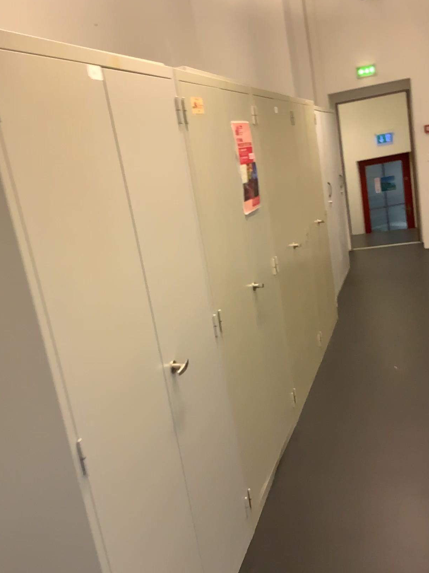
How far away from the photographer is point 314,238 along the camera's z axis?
454 centimetres

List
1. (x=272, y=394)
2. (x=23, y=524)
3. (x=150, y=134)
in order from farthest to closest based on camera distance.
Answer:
(x=272, y=394)
(x=150, y=134)
(x=23, y=524)

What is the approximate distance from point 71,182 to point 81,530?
2.69ft

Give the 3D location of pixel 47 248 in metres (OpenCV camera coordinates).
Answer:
(-0.37, -0.08, 1.28)

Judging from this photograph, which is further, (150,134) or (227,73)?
(227,73)

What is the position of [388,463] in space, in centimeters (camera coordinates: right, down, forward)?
(84, 85, 272)

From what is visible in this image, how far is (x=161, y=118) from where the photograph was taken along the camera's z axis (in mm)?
1920

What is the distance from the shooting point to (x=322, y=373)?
3964 millimetres

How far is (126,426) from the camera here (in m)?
1.53

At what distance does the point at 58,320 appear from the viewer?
1.30 metres

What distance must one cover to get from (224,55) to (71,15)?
172 cm

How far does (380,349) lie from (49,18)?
9.92ft

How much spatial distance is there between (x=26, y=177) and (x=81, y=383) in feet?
1.60

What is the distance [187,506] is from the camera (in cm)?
185

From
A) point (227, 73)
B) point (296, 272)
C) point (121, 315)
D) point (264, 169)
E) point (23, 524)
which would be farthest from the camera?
point (227, 73)

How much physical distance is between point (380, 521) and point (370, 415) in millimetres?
950

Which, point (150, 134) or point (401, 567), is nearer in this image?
point (150, 134)

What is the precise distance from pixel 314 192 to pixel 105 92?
11.9ft

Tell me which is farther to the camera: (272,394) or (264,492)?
(272,394)

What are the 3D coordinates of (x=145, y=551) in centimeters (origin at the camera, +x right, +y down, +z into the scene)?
(-19, 73, 156)

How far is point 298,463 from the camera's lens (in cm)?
287

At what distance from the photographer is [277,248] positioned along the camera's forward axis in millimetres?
3293

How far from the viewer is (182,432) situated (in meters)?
1.87
